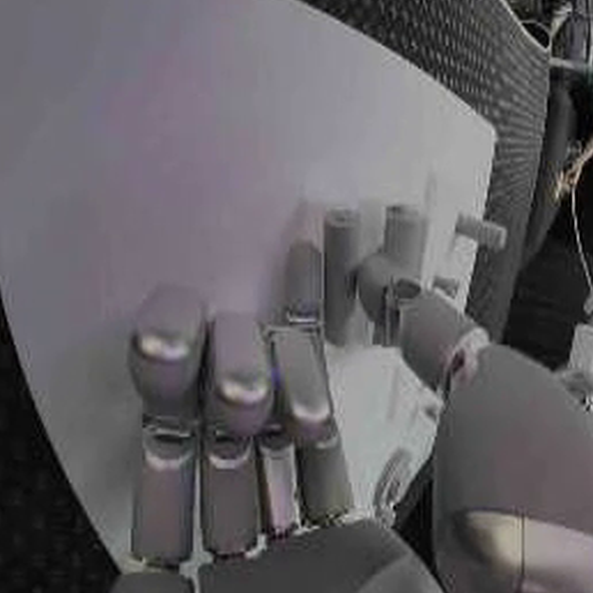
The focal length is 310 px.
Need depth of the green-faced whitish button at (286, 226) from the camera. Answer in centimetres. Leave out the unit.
no green-faced whitish button in view
how far away is point (407, 470) from the camera in this shot
Answer in centimetres. Leave out the unit.
30.4
Kindly provide the distance between point (297, 221) and point (405, 35). Answer in centimetres. Leave out the unit.
11.7
Point to the board, then give the depth in centimetres.
(157, 118), 8.9 cm
